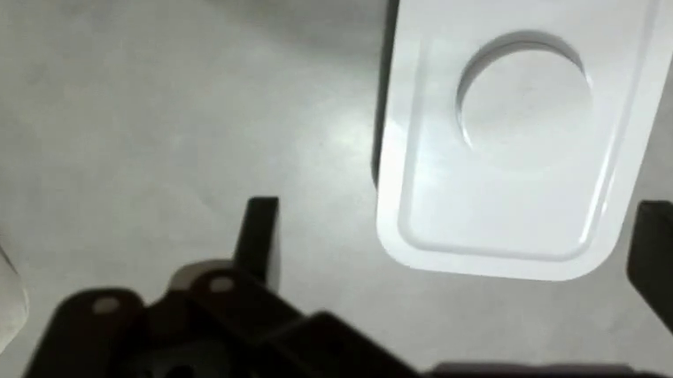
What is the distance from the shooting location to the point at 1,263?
1.136 feet

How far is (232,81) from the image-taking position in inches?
11.76

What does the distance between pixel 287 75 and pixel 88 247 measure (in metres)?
0.143

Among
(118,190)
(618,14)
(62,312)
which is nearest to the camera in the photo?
(62,312)

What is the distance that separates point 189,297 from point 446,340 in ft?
0.867

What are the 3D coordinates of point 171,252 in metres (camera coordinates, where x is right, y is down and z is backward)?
(-0.086, 0.033, -0.342)

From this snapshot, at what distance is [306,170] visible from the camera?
31.6 centimetres

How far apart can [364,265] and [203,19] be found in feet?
0.478

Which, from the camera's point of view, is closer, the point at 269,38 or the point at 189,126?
the point at 269,38

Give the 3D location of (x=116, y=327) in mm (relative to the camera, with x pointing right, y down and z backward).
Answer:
(-34, 21, -103)

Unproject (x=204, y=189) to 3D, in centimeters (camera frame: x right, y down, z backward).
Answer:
(-6.6, 0.0, -32.5)

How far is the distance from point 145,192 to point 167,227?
22 millimetres

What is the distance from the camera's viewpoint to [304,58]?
292 millimetres

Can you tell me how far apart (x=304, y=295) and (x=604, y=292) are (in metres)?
0.155

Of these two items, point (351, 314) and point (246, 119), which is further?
point (351, 314)

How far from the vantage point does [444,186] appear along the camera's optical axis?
0.314 m

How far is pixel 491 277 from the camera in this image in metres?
0.336

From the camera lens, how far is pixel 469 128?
28.1cm

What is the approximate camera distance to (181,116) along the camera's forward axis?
1.010 feet

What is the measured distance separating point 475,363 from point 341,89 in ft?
0.562

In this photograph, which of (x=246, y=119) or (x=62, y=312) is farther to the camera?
(x=246, y=119)

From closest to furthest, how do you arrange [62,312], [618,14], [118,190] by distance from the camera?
[62,312], [618,14], [118,190]

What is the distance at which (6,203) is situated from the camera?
333 millimetres
